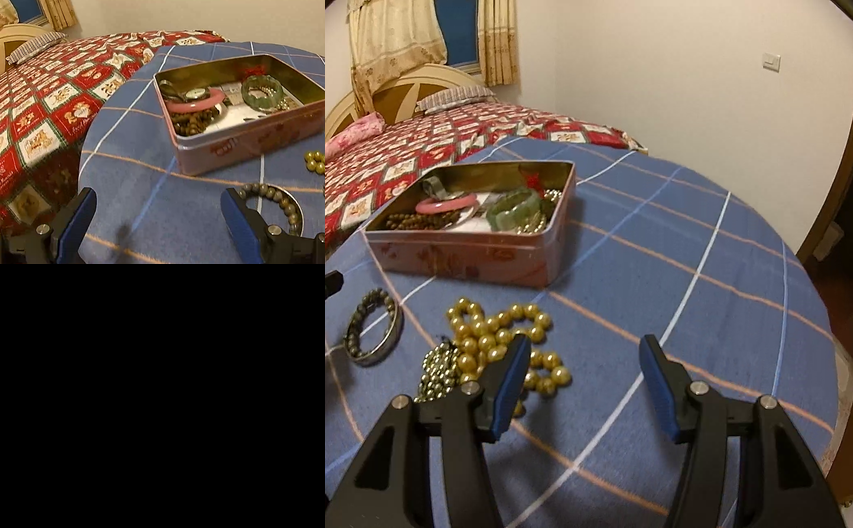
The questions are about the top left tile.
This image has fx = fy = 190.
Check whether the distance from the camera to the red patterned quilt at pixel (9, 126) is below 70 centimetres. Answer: yep
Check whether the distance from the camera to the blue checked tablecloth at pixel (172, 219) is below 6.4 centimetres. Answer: nope
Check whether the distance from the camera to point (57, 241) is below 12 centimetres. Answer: yep
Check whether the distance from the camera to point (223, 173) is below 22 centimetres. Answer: yep
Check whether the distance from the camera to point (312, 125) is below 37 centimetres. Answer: yep
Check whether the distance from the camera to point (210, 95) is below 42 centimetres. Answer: yep
